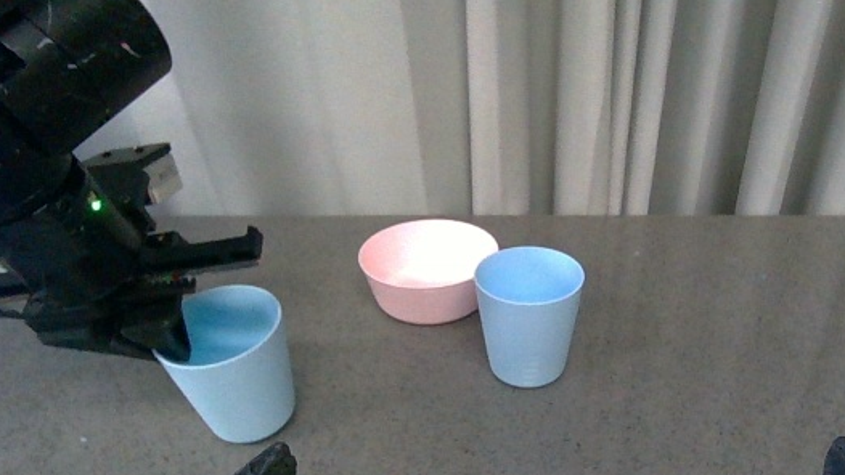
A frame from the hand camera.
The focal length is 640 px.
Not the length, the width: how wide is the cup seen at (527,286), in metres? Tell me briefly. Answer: roughly 0.07 meters
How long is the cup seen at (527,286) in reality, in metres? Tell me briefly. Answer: 0.10 meters or so.
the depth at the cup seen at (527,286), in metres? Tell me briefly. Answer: Looks like 0.49 meters.
